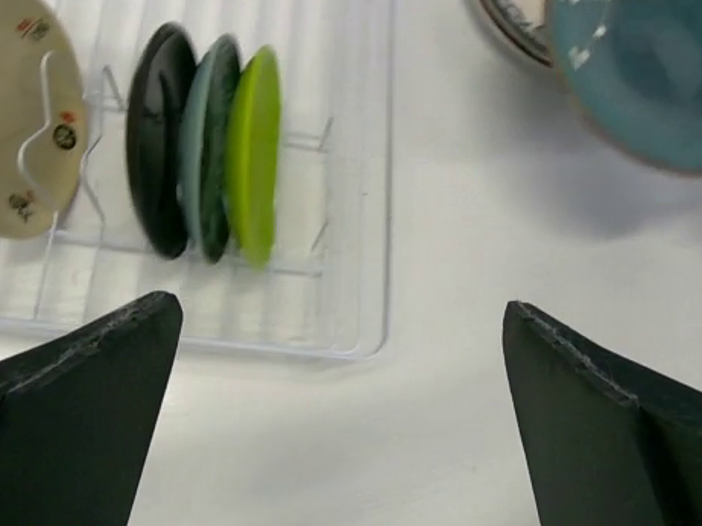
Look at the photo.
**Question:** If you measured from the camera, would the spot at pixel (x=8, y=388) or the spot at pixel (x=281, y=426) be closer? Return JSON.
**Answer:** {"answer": "spot at pixel (x=8, y=388)"}

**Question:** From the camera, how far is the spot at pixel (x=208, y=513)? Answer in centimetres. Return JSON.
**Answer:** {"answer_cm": 40.5}

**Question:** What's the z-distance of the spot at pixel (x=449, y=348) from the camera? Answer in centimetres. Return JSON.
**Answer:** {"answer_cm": 49.2}

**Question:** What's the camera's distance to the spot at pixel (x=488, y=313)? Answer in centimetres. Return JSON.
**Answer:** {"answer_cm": 51.3}

